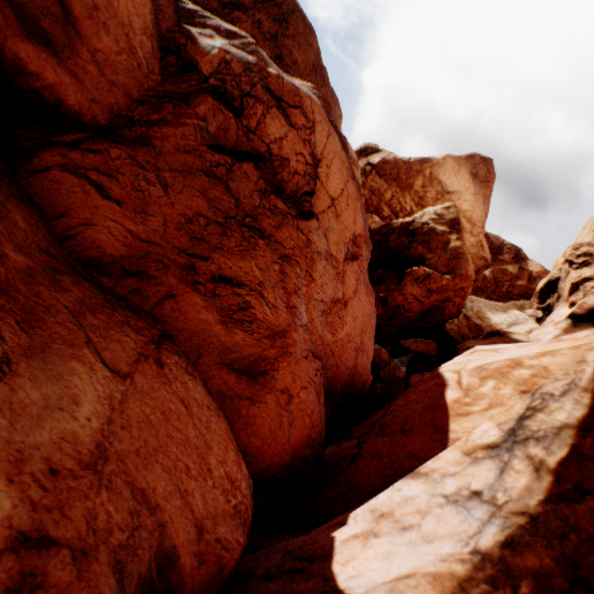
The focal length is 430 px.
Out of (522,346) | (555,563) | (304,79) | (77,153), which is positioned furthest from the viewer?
(304,79)

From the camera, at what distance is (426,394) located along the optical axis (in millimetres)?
13029

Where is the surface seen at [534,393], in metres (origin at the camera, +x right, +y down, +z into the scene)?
(4.48, 1.81, 7.59)

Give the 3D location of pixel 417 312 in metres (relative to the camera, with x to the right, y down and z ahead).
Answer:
(10.07, 1.36, 34.80)

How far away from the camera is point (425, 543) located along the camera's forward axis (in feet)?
22.1

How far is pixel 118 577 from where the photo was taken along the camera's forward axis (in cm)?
482

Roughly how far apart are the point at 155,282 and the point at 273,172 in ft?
28.3

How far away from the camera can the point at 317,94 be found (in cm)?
2023

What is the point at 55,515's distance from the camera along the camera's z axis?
14.9ft

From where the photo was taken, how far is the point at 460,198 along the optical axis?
49226 mm

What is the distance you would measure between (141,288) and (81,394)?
3574 millimetres

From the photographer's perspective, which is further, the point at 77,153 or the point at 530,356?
the point at 530,356

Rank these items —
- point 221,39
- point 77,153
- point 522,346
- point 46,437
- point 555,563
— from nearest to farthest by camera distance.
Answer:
1. point 46,437
2. point 555,563
3. point 77,153
4. point 522,346
5. point 221,39

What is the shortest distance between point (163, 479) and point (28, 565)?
239 centimetres

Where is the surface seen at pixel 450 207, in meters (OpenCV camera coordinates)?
(13.47, -7.64, 36.85)

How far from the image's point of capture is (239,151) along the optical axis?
15713mm

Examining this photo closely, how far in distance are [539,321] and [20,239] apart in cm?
3942

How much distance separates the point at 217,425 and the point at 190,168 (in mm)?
8422

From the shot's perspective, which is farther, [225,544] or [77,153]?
[77,153]

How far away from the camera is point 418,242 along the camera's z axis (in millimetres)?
36320

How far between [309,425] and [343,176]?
11994mm

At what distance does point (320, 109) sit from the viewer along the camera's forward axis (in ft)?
63.8
